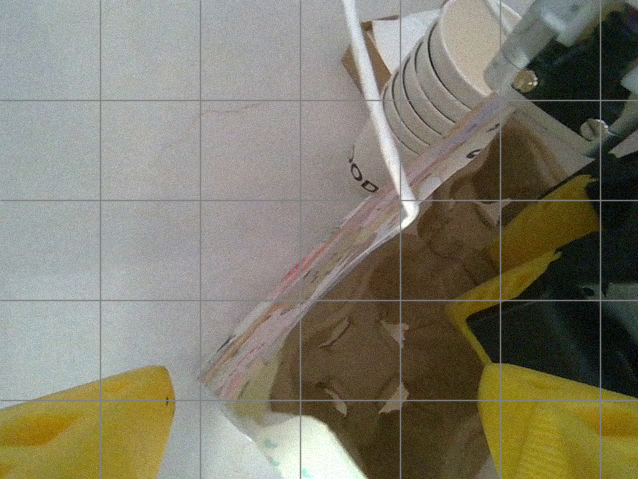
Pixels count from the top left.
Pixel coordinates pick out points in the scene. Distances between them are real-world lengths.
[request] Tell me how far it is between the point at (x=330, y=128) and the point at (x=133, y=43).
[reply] Around 21.4 centimeters.
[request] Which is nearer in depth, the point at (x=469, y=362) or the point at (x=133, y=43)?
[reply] The point at (x=469, y=362).
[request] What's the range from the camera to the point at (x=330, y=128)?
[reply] Around 42.9 centimeters.
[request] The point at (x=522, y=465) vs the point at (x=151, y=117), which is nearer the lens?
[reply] The point at (x=522, y=465).
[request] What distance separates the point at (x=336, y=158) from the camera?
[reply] Around 41.9 centimeters.
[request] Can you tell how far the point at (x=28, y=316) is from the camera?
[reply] Around 29.0 centimeters.
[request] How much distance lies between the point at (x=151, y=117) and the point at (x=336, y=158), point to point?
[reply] Around 18.7 centimeters.
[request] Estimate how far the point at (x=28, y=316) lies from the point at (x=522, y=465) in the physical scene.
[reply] Around 33.5 centimeters.
